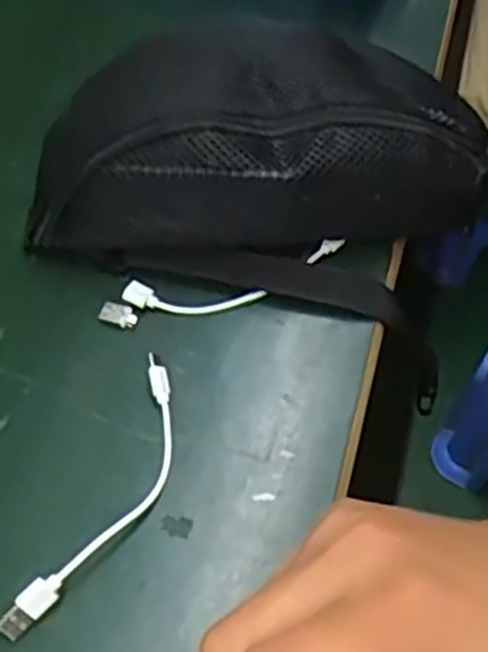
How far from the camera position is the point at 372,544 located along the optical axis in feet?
0.791

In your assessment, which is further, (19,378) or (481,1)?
(481,1)

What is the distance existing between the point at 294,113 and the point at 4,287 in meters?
0.190

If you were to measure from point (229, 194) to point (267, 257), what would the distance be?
0.045 metres

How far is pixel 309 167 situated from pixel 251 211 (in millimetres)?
41

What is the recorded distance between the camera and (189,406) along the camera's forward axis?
42.6 centimetres

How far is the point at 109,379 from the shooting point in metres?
0.434

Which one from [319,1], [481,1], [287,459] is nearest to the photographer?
[287,459]

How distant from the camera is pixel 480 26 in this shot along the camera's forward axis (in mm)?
947

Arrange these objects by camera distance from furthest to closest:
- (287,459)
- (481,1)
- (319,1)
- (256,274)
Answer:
(481,1) > (319,1) > (256,274) > (287,459)

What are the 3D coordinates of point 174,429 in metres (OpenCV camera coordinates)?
(-0.035, 0.053, 0.418)

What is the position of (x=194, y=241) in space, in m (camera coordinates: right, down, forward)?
(-0.027, -0.047, 0.455)

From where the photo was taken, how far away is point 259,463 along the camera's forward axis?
1.347 ft

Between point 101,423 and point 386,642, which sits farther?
point 101,423

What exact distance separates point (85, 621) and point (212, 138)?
242 millimetres

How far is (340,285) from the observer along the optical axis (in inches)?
18.06

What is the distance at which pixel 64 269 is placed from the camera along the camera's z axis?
469 mm

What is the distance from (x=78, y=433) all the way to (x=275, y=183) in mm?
165

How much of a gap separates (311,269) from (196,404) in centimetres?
10.2

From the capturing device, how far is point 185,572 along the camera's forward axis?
14.98 inches

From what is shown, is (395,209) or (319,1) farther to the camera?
(319,1)

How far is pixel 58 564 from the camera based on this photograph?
378mm

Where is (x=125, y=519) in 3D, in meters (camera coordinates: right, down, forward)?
(-0.056, 0.091, 0.393)
